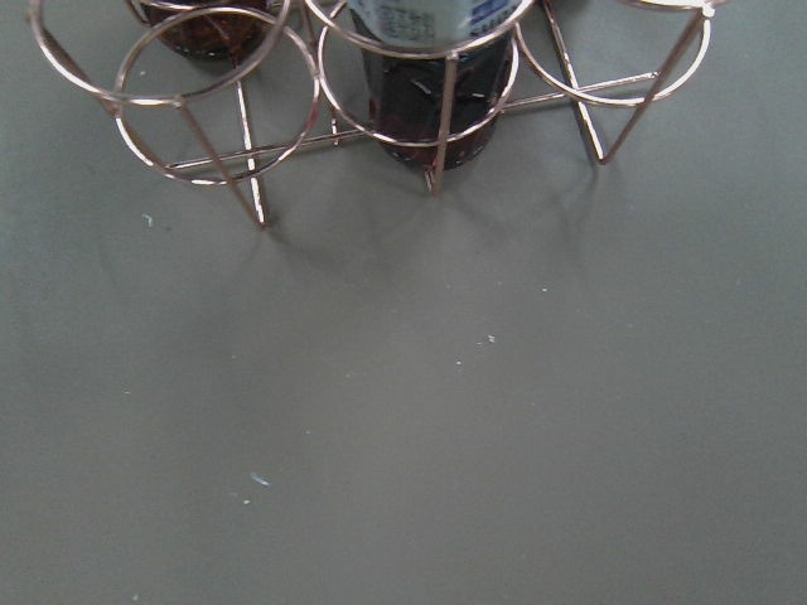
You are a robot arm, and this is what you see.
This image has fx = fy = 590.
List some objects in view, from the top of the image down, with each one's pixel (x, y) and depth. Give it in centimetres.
- dark glass bottle: [223, 35]; 30.8 cm
- copper wire bottle rack: [542, 72]; 25.6 cm
- dark glass bottle: [406, 95]; 23.8 cm

